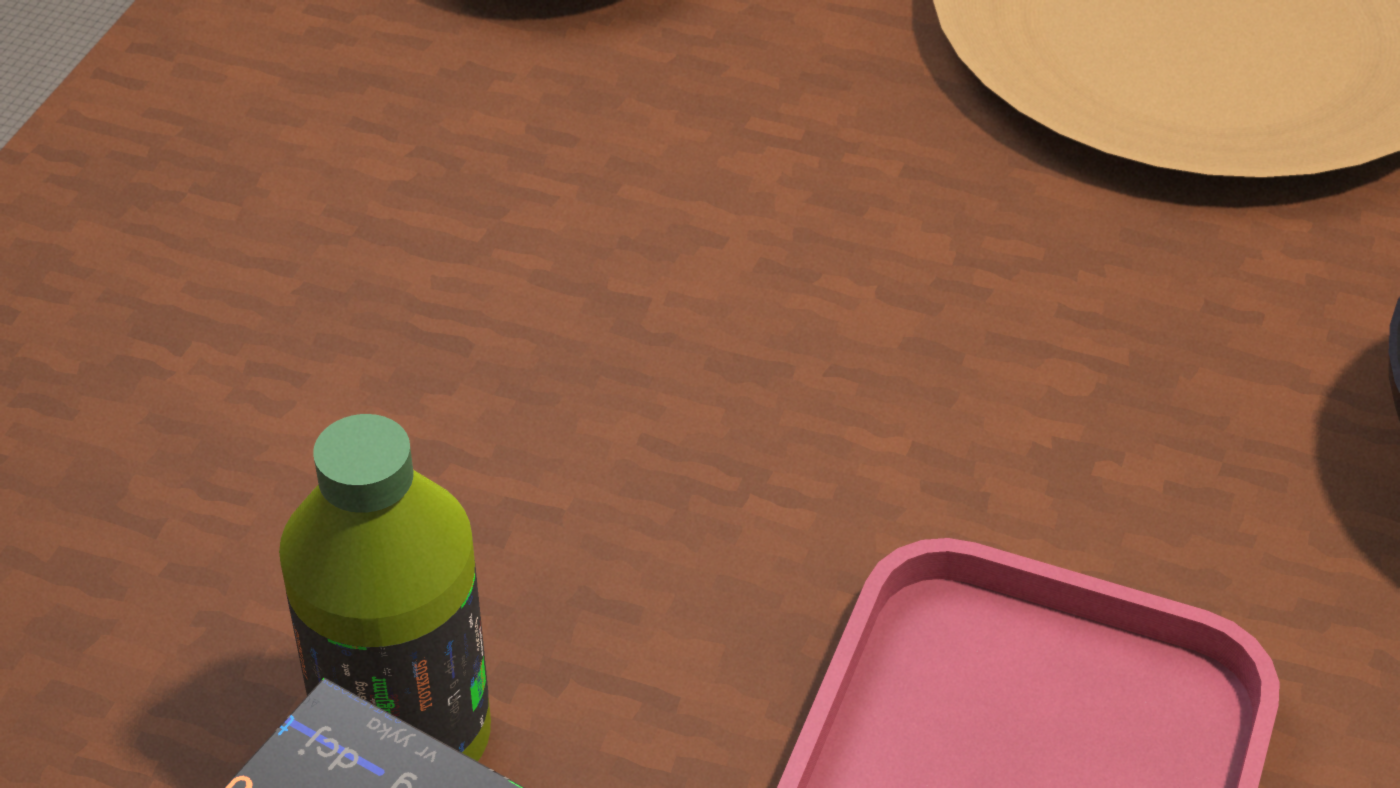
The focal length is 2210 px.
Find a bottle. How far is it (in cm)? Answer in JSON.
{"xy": [388, 585], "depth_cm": 69.9}
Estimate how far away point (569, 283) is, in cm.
95.9
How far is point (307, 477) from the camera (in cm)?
88.0
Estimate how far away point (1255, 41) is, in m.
1.075
